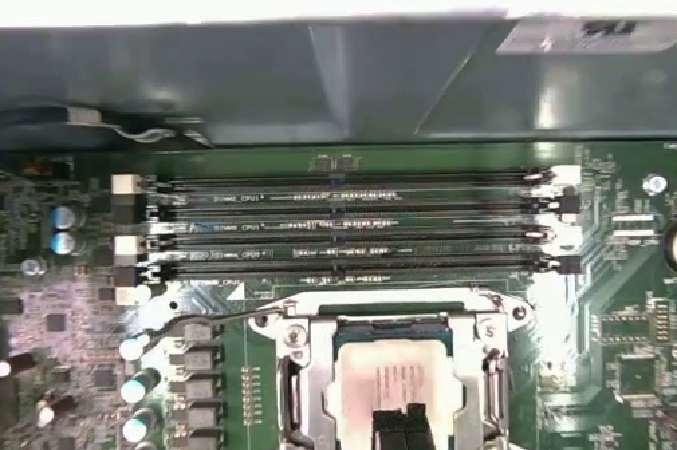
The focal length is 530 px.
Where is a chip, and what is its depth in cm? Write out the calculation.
Pixel: (380, 374)
Edges: (326, 401), (461, 394)
Apparent size = sqrt((461 - 326)^2 + (401 - 394)^2) = 135 px
Actual size: about 4.8 cm
Depth = focal length * actual size / apparent size = 530 * 4.8 / 135 = 18.8 cm
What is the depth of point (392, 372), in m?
0.187
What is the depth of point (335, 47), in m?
0.095
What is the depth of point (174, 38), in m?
0.092
